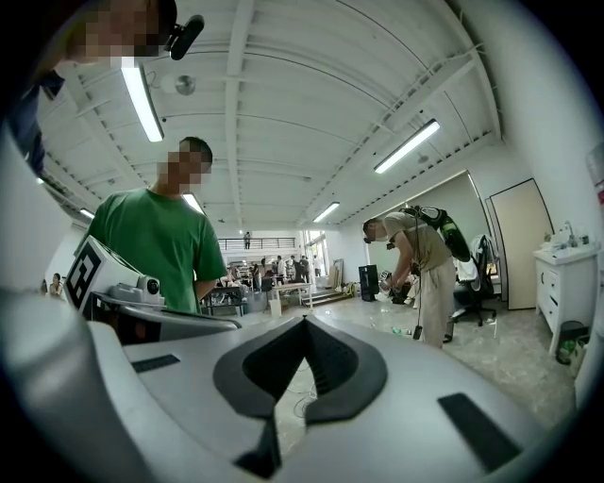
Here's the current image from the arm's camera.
Question: Find the difference in distance from the camera, point 240,176 versus point 378,168. Tell me briefly.
Answer: The additional distance from the camera to point 240,176, beyond point 378,168, is 0.40 metres.

Question: Find the difference in distance from the camera, point 294,204 versus point 377,157. Tell me briefly.
Answer: The additional distance from the camera to point 294,204, beyond point 377,157, is 1.60 metres.

Question: Find the difference in distance from the camera, point 312,260 versus point 365,216. Tell me briefly.
Answer: The additional distance from the camera to point 312,260, beyond point 365,216, is 1.30 metres.

Question: Tell me how far into the scene point 373,282 sits, measured from the camera. Tell me briefly.
Answer: From where the picture was taken, point 373,282 is about 4.02 metres away.

